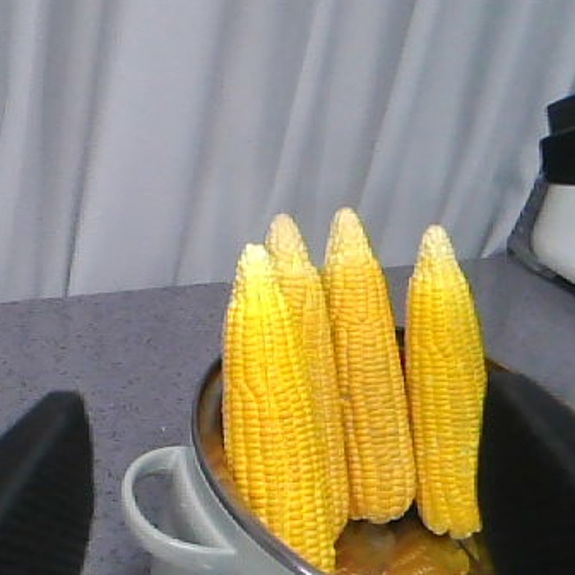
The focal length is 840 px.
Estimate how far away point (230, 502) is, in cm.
36.8
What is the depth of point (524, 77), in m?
0.937
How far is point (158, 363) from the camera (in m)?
0.701
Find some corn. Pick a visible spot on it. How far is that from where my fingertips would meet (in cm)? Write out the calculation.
Where the fingertips would meet: at (284, 440), depth ~ 12.0 cm
Corn: at (445, 356), depth ~ 49.1 cm
Ahead = object depth - fingertip depth = 49.1 - 12.0 = 37.1 cm
Right of the fingertips ~ 9.4 cm
Down from the fingertips ~ 4.4 cm
Distance = sqrt(ahead**2 + right**2 + down**2) = sqrt(37.1**2 + 9.4**2 + 4.4**2) = 38.5 cm
